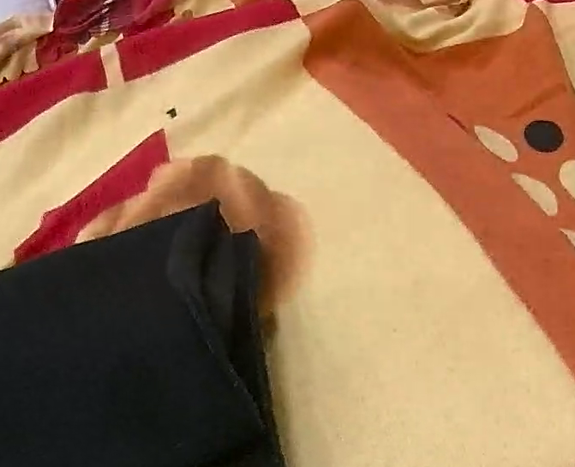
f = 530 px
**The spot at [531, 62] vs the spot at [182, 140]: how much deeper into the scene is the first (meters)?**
0.098 metres.

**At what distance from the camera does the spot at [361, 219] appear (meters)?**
0.193 metres.

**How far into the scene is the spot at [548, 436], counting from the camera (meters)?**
0.113 metres.

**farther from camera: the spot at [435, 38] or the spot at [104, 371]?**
The spot at [435, 38].

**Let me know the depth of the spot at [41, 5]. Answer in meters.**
0.754 metres.

